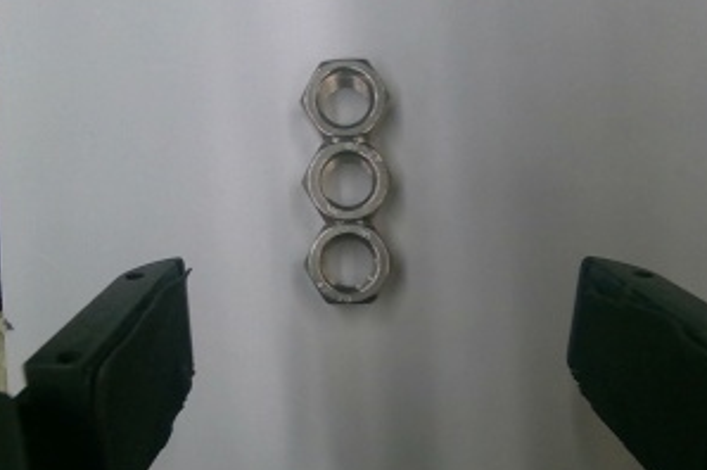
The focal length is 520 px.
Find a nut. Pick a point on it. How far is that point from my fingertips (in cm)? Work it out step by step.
Where the fingertips would meet: pixel (374, 284), depth ~ 11.2 cm
Nut: pixel (340, 74), depth ~ 13.6 cm
Forward = object depth - fingertip depth = 13.6 - 11.2 = 2.4 cm
Right of the fingertips ~ -0.7 cm
Down from the fingertips ~ -5.4 cm
Total distance = sqrt(forward**2 + right**2 + down**2) = sqrt(2.4**2 + (-0.7)**2 + (-5.4)**2) = 6.0 cm
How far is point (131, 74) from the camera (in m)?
0.15
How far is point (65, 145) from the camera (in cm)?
14.8
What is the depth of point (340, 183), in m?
0.14
